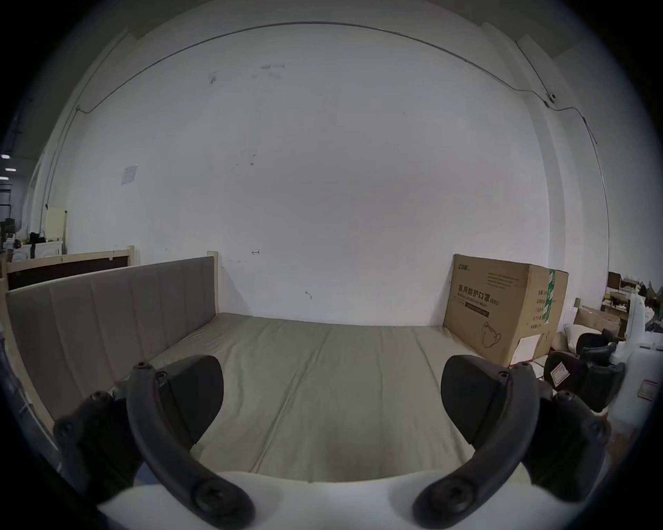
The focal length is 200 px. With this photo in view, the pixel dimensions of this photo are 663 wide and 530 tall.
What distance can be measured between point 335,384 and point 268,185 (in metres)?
1.070

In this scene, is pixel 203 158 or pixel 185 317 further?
pixel 203 158

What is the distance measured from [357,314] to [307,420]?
785 millimetres

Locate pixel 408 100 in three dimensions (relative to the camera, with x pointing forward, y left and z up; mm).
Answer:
(1009, -549, 1192)

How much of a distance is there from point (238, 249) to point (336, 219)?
61.0 cm

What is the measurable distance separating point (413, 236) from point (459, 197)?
465 mm

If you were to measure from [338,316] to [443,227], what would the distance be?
88.2cm

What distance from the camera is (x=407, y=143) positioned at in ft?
3.449

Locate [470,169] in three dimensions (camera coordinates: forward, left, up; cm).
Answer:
(107.7, -100.3, 69.4)

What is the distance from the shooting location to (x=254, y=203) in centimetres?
107.1

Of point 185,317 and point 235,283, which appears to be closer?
point 185,317

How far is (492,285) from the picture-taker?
781 millimetres

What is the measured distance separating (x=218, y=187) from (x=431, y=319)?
1.637 metres

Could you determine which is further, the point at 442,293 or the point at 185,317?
the point at 442,293

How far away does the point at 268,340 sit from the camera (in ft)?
2.819

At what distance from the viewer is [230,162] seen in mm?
1030

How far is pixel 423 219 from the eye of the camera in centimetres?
111.5

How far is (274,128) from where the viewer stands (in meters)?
1.012

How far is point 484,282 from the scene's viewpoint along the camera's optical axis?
33.30 inches

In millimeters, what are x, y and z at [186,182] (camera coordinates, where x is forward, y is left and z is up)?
(1024, 990, 571)

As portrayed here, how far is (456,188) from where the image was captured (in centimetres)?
109.3
